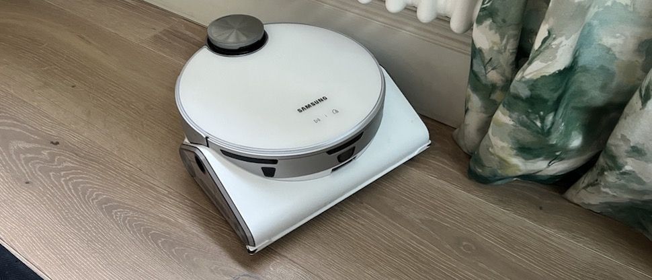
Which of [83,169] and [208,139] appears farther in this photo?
[83,169]

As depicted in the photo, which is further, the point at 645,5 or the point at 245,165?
the point at 245,165

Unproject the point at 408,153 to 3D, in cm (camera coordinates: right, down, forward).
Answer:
(15, 3, 94)

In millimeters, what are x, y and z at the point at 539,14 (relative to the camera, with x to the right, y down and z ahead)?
(293, -172, 710)

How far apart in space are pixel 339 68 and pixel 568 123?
371 mm

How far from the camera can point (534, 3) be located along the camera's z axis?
708 mm

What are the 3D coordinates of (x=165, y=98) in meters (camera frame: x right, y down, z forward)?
(-0.34, -0.09, 1.11)

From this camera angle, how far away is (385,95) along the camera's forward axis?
3.03 feet

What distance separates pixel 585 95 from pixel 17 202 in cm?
93

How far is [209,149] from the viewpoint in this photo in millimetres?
818

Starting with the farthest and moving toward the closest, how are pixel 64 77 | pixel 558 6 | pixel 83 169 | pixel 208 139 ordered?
pixel 64 77
pixel 83 169
pixel 208 139
pixel 558 6

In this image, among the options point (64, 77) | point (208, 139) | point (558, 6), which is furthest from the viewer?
point (64, 77)

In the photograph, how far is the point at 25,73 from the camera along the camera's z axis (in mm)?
1161

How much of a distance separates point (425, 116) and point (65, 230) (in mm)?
702

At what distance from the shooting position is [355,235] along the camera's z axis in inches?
34.0

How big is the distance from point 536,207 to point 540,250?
89 millimetres

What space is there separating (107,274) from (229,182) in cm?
24

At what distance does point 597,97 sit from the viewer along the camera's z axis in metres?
0.73

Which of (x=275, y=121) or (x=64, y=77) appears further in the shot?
(x=64, y=77)

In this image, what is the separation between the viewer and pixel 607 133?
80cm

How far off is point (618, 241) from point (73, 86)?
3.63 feet

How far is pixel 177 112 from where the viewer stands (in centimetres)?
108

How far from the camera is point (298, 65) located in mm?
895
